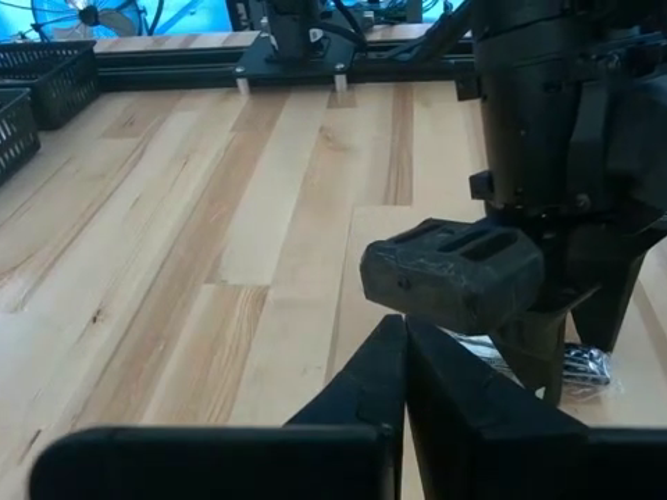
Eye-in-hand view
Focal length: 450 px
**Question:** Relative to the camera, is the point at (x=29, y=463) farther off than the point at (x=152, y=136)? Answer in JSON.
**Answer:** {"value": false}

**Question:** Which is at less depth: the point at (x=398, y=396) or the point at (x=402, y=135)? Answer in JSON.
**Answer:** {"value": "point at (x=398, y=396)"}

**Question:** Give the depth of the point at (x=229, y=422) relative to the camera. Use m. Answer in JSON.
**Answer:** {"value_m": 0.224}

